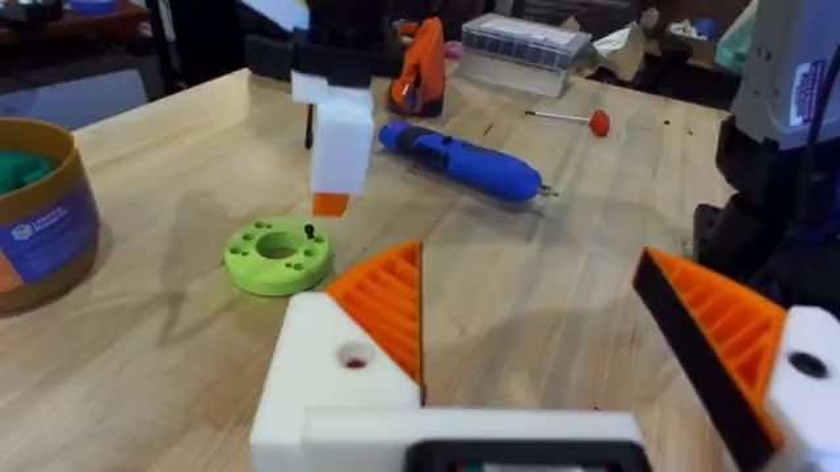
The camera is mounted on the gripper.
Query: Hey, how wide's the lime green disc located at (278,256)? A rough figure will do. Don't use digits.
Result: Eighty-six millimetres
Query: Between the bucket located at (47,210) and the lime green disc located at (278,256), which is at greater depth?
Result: The lime green disc
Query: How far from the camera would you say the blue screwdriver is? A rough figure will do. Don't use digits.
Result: Five hundred nineteen millimetres
